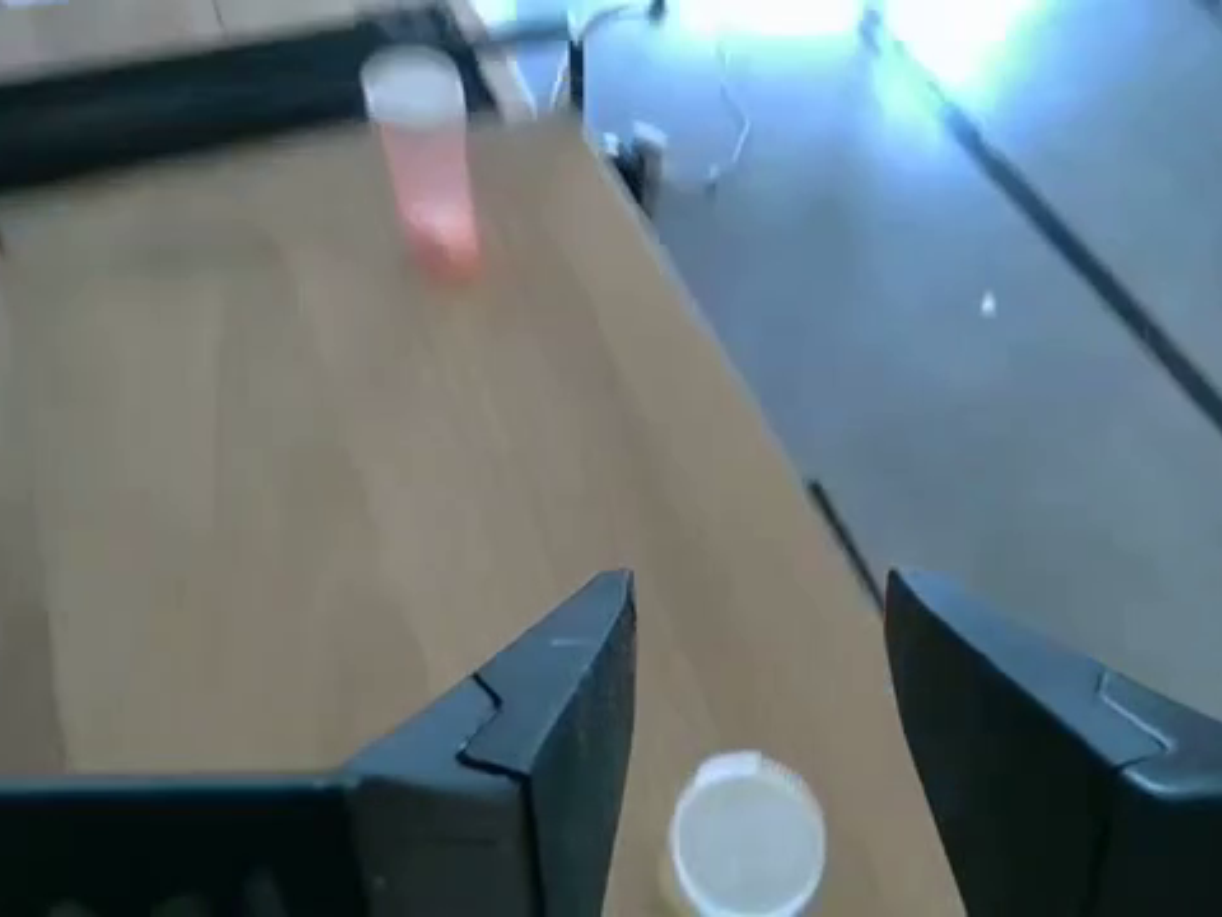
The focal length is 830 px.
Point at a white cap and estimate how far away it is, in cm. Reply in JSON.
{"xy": [744, 829], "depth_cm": 13.9}
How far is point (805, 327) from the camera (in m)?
1.60
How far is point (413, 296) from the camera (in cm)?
27.1
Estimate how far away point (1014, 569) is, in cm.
136.7
